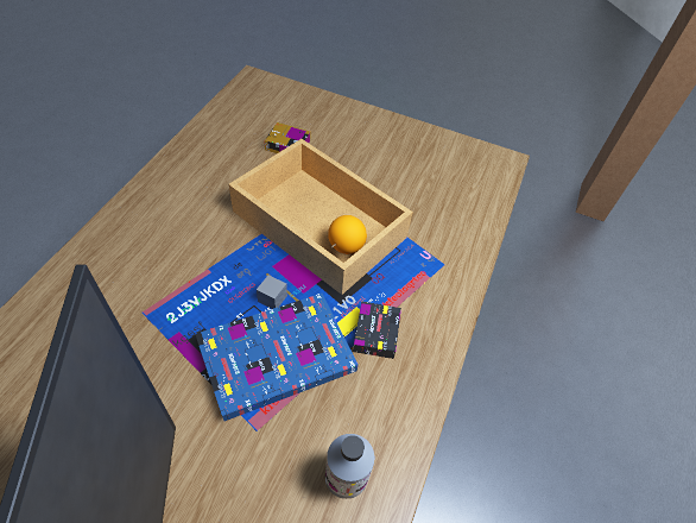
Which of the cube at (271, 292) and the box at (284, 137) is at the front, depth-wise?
The cube sits closer.
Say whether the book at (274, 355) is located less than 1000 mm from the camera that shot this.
yes
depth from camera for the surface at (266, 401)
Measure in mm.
About 812 mm.
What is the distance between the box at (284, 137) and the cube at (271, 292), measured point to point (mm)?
About 439 mm apart.
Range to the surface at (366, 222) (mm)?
Its depth is about 1085 mm.
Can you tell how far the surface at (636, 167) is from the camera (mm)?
About 1904 mm.
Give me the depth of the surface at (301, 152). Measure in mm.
Somewhere near 1134 mm.
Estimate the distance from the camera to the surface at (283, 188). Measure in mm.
I'd say 1132 mm.
